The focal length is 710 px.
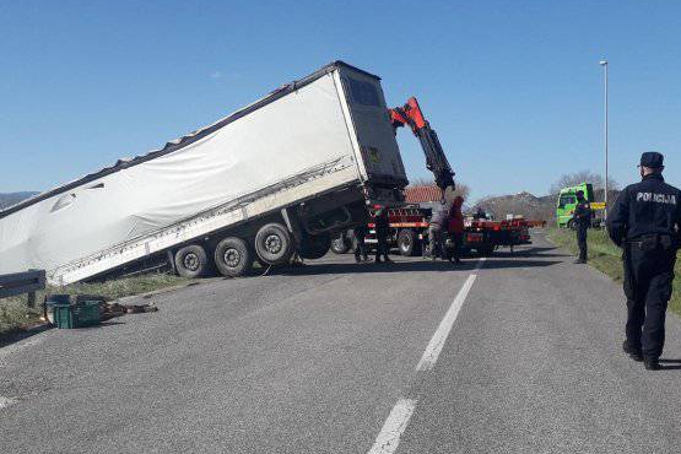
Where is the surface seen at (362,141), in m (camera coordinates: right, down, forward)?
(0.48, -1.90, 15.74)

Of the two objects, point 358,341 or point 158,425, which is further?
point 358,341

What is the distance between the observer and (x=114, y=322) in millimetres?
9853

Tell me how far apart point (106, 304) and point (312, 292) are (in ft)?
12.4

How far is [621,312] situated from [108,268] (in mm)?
12145

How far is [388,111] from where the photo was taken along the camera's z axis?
18.0m

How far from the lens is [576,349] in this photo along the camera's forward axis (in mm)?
7289

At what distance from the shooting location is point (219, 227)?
16.4 m

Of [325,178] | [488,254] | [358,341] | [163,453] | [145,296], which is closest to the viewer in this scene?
[163,453]

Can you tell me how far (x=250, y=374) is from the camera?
6.30 meters

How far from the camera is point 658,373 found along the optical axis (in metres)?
6.25

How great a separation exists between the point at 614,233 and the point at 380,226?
13.4m

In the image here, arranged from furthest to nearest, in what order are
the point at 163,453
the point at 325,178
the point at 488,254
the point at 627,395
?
the point at 488,254 → the point at 325,178 → the point at 627,395 → the point at 163,453

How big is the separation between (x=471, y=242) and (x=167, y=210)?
8.85 metres

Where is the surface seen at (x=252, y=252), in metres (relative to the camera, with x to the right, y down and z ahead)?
(-2.11, 0.60, 16.85)

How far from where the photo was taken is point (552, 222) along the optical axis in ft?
234

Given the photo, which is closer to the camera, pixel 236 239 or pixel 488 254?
pixel 236 239

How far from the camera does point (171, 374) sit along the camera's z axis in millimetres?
6429

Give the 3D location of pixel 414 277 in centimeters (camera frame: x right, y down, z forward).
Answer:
(153, 106, 1511)

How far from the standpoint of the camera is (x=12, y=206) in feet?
60.3

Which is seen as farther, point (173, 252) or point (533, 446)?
point (173, 252)

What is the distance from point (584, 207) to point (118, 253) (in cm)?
1190

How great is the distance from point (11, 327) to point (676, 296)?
9449 mm
